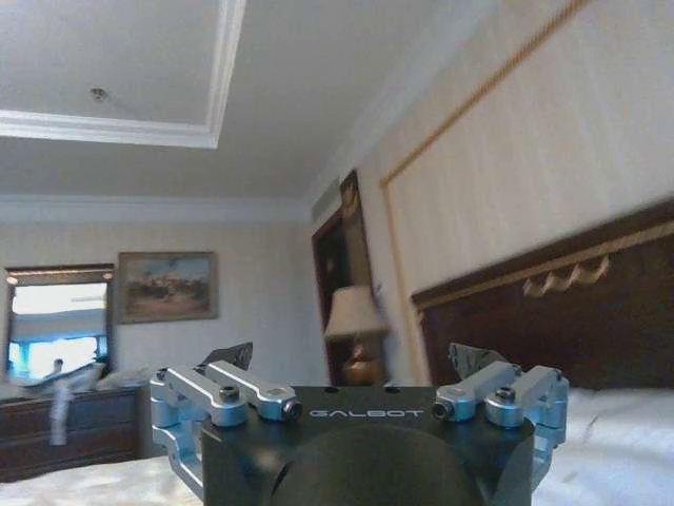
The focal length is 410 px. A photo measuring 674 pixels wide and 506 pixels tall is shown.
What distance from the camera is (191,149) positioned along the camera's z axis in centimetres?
301.0

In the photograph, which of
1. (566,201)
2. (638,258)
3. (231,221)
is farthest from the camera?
(231,221)

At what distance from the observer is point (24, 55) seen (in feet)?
7.040

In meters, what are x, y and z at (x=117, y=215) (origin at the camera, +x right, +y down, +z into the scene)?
(-1.877, -0.357, 3.593)

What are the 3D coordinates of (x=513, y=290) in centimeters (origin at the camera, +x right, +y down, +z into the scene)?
(73.3, 13.8, 165.9)

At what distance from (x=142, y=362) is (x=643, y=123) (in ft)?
11.513

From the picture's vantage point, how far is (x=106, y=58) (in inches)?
88.03

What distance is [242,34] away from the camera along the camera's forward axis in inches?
81.06

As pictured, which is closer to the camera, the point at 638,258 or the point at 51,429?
the point at 638,258

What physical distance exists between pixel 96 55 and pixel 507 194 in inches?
87.81

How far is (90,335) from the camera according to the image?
324.6 cm

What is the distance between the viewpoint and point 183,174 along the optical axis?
132.54 inches

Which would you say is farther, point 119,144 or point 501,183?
point 119,144

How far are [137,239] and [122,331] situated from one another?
0.796 m

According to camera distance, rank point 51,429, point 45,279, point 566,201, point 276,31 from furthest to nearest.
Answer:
point 45,279, point 51,429, point 276,31, point 566,201

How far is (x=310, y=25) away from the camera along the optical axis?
2065 mm

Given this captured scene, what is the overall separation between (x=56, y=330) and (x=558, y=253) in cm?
345.7

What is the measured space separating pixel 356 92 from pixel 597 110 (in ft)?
5.167

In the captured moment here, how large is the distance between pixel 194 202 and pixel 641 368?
3550mm

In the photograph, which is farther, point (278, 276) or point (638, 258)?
point (278, 276)

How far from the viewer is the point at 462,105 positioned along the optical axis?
6.564ft

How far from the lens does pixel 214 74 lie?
8.062 feet

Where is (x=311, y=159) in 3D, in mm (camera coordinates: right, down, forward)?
(-171, -803, 3431)
